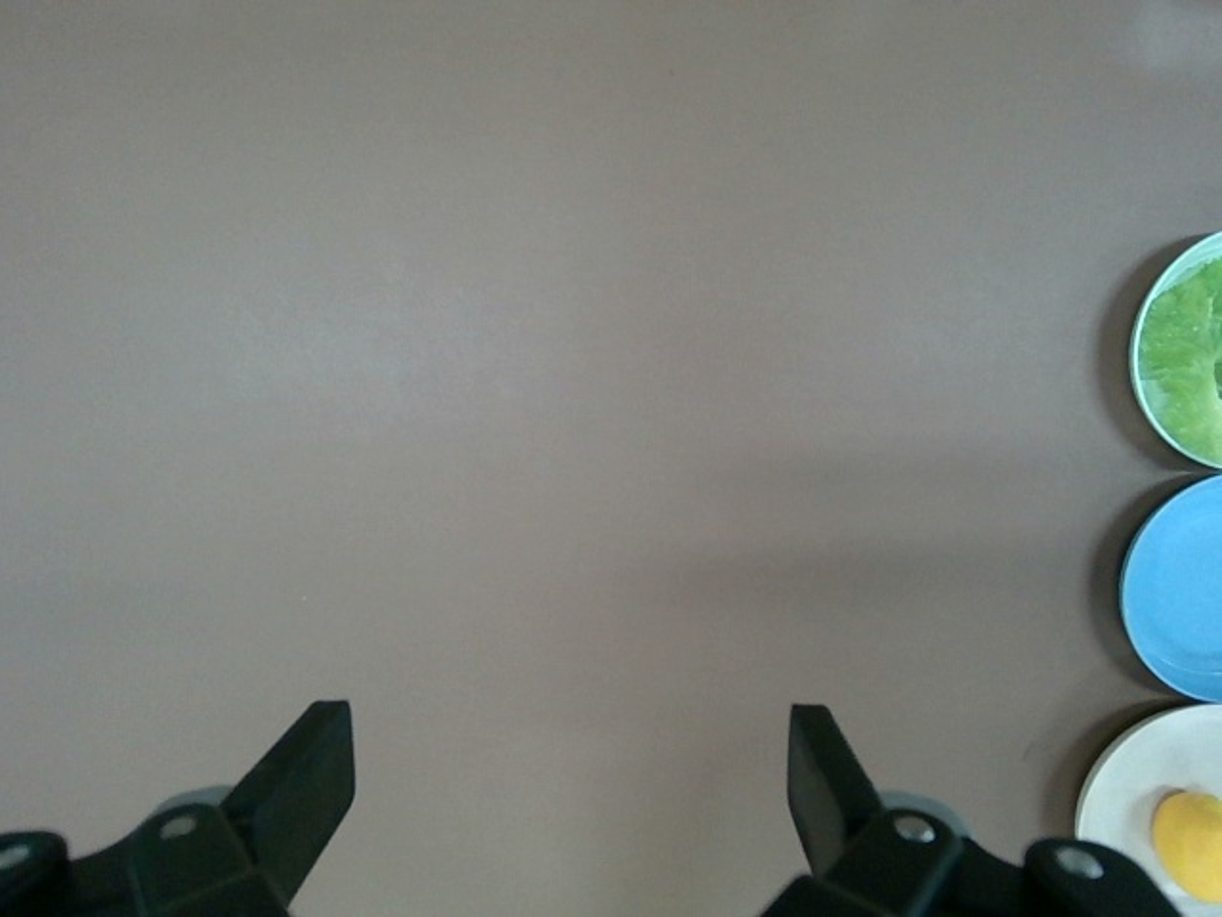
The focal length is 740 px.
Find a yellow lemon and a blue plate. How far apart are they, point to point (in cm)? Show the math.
Yellow lemon: at (1186, 816), depth ≈ 62.0 cm
Blue plate: at (1173, 564), depth ≈ 62.9 cm
Gap across the image ≈ 21.1 cm
Depth gap = 62.9 - 62.0 = 0.9 cm
Total distance = √(gap across the image² + depth gap²) = √(21.1² + 0.9²) = 21.1 cm
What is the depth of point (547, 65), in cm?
59.1
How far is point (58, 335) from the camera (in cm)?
60.6
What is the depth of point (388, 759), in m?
0.644
